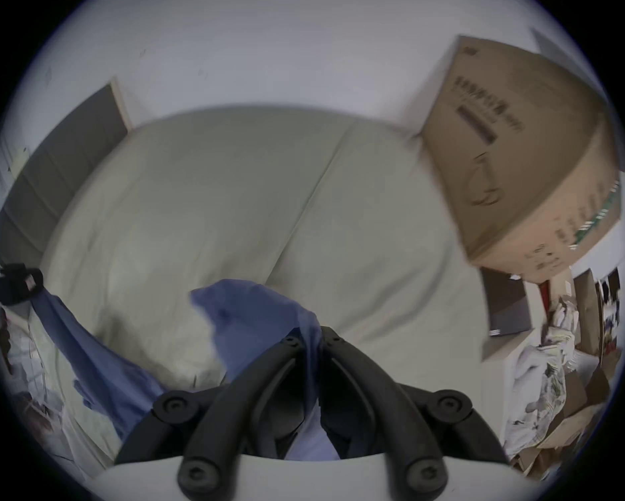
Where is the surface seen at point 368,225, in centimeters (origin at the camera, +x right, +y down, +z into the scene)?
(10.6, -4.7, 34.2)

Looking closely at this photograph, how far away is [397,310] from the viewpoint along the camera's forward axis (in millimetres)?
271

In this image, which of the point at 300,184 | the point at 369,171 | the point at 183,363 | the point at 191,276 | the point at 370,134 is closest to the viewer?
the point at 183,363

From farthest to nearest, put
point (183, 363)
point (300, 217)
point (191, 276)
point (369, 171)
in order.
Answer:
point (369, 171), point (300, 217), point (191, 276), point (183, 363)

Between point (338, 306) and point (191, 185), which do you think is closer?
point (338, 306)

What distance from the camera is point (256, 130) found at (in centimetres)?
47.7

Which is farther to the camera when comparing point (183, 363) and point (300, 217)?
point (300, 217)

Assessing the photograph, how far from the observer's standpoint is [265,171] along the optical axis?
1.267 ft

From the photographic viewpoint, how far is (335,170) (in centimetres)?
40.8

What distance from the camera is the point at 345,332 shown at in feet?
0.821

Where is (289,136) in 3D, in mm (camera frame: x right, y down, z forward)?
(-65, -320, 468)

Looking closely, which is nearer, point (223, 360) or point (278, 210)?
point (223, 360)

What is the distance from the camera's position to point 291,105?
0.598m

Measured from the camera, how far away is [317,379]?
89mm

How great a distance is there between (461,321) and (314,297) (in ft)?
0.942

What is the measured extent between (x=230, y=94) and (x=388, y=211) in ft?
2.551

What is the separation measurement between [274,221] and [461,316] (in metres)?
0.395

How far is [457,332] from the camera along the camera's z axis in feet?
0.846

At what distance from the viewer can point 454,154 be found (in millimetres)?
404

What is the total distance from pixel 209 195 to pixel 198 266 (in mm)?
161

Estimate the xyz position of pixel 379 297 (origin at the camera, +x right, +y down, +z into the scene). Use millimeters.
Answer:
(105, 74, 279)

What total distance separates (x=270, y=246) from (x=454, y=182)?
1.674 feet

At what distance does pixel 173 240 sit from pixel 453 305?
53.6 cm
